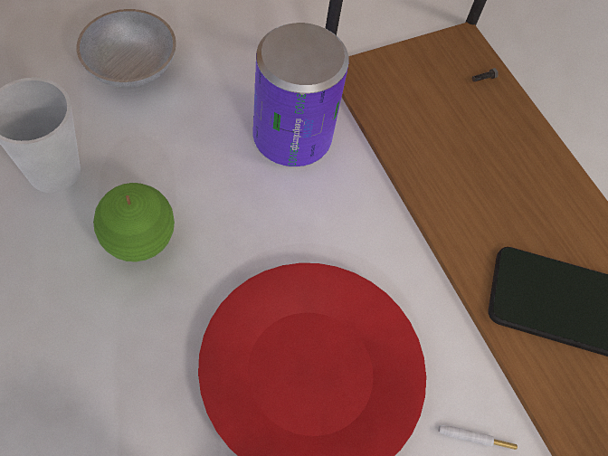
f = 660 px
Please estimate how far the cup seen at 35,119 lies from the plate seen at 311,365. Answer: 0.309 m
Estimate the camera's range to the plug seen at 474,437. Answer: 0.494 m
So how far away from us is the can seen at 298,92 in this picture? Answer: 0.510 m
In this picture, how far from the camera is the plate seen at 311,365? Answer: 0.511 m
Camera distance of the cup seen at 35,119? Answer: 0.551 m
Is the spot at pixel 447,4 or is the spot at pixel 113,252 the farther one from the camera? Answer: the spot at pixel 447,4
